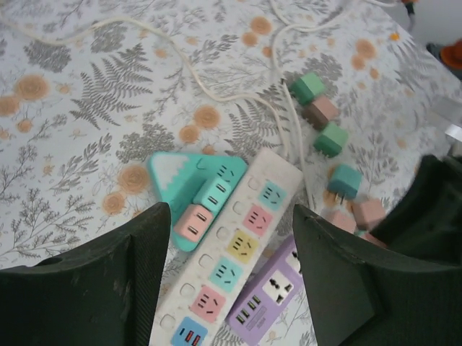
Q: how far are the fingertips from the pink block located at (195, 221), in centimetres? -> 18.4 centimetres
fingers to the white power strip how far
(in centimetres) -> 25.4 centimetres
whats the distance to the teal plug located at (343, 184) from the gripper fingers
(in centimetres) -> 34.5 centimetres
